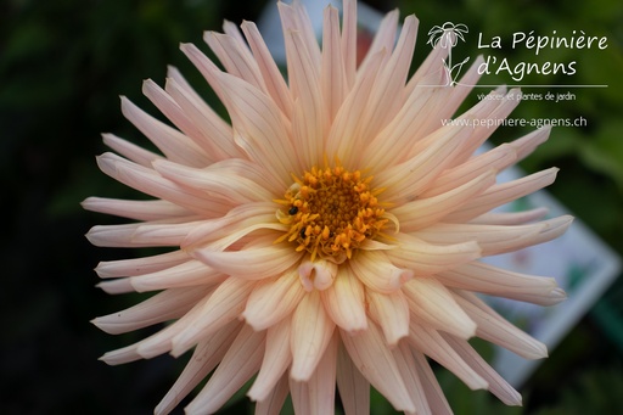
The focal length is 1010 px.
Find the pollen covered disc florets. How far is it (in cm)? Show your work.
Pixel: (331, 212)
Edges: (279, 219), (381, 205)
Apparent size = sqrt((381 - 279)^2 + (219 - 205)^2) = 103 px
Actual size: about 2.8 cm
Depth = focal length * actual size / apparent size = 1010 * 2.8 / 103 = 27.5 cm
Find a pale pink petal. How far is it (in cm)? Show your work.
Pixel: (497, 234)
Edges: (419, 236), (566, 229)
Apparent size = sqrt((566 - 419)^2 + (236 - 229)^2) = 147 px
Actual size: about 3.6 cm
Depth = focal length * actual size / apparent size = 1010 * 3.6 / 147 = 24.7 cm
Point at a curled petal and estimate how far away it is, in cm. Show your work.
Pixel: (379, 272)
Edges: (351, 261), (405, 281)
Apparent size = sqrt((405 - 351)^2 + (281 - 261)^2) = 58 px
Actual size: about 1.4 cm
Depth = focal length * actual size / apparent size = 1010 * 1.4 / 58 = 24.4 cm
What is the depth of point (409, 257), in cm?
25.0
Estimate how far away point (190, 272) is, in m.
0.244
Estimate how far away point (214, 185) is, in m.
0.250
